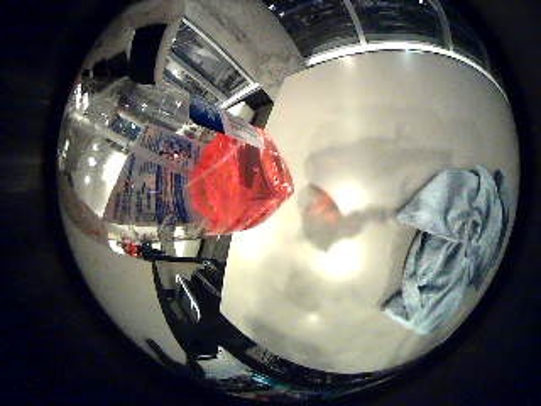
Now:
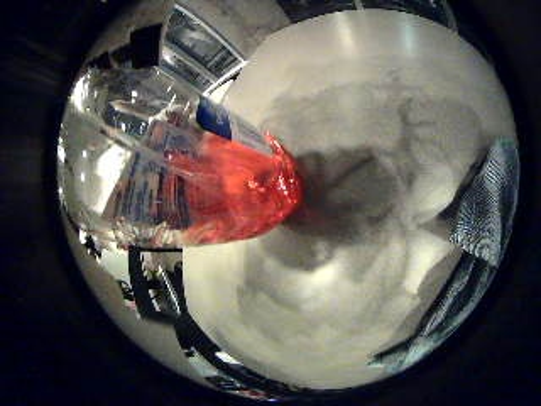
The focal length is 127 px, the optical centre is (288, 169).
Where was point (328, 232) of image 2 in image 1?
[347, 225]
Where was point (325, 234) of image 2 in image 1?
[345, 226]
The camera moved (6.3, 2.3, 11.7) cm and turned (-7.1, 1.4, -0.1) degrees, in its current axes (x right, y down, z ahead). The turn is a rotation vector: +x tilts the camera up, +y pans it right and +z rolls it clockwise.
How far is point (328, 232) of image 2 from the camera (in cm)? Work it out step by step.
Same point in image 1: (347, 225)
Lens distortion: too large to triangulate
Depth by eye ≈ 8.3 cm
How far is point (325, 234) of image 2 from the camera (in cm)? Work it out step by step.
Same point in image 1: (345, 226)
Lens distortion: too large to triangulate
Depth by eye ≈ 8.4 cm
